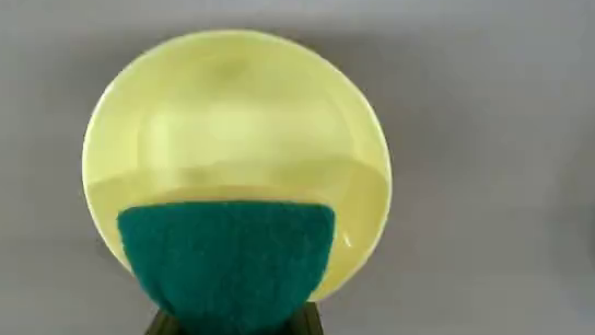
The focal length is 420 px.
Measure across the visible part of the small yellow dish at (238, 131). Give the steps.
Real size ≈ 11.5 cm
Opposite edges: (86, 133), (390, 182)
Size in the image = √((390 − 86)² + (182 − 133)²) = 308 px
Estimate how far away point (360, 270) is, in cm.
22.6
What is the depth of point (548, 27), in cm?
17.5
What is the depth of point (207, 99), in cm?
19.0
